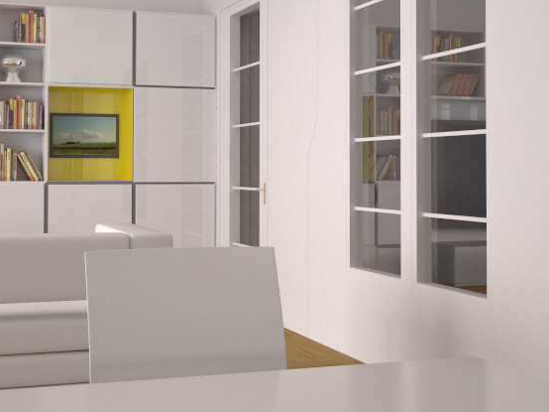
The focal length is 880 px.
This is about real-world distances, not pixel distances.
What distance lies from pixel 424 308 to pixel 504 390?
9.80 feet

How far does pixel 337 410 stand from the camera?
1484 millimetres

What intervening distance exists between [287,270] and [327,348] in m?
0.82

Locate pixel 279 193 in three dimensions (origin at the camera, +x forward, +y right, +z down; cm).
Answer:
(637, 4, -9)

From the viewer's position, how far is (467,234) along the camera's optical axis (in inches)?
170

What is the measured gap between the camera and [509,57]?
3.91m

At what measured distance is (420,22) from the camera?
4.62 m

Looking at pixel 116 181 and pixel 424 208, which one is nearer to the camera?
pixel 424 208

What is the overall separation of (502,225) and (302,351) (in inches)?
75.0

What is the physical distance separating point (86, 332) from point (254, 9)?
13.5ft

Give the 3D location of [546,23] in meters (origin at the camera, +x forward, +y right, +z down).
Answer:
(3.68, 1.12, -0.76)

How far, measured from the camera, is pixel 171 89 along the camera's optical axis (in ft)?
24.7

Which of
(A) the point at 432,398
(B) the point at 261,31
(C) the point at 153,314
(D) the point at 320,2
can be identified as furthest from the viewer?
(B) the point at 261,31

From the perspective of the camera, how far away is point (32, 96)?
290 inches

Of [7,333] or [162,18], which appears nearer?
[7,333]

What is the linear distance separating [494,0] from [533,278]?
4.08ft

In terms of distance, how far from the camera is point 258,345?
6.99 feet

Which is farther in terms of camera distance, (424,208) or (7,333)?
(424,208)

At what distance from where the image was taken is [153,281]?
6.87 feet

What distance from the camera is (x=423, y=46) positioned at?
463 centimetres

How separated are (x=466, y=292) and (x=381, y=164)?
104 cm

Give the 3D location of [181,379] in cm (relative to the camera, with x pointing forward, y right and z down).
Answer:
(167, -18, 33)

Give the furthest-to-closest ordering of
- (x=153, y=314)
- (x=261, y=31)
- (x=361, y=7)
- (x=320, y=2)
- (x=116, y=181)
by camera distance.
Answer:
(x=116, y=181) → (x=261, y=31) → (x=320, y=2) → (x=361, y=7) → (x=153, y=314)
